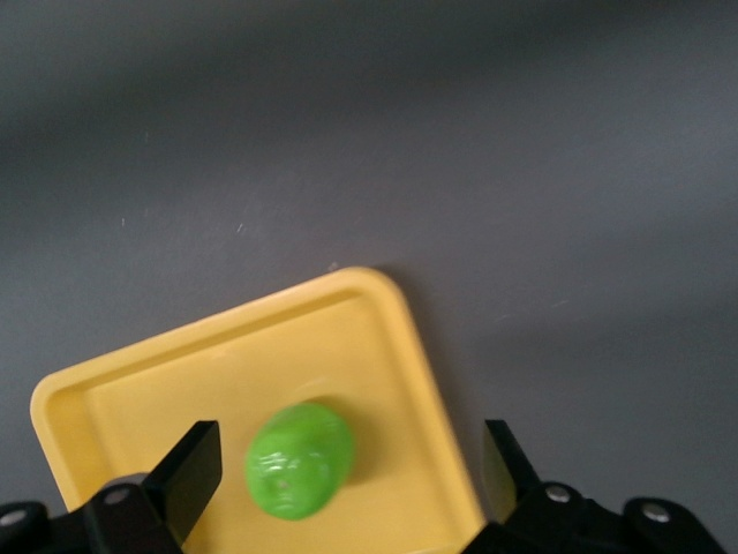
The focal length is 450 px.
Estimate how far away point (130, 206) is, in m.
0.356
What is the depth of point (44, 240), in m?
0.370
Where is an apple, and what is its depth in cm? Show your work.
Position in the image: (298, 461)
Edges: (256, 503), (342, 417)
Size in pixels = sqrt((342 - 256)^2 + (503 - 417)^2) = 122 px
Actual size: about 7.9 cm
Depth = focal length * actual size / size in pixels = 450 * 7.9 / 122 = 29.1 cm
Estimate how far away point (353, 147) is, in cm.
32.7
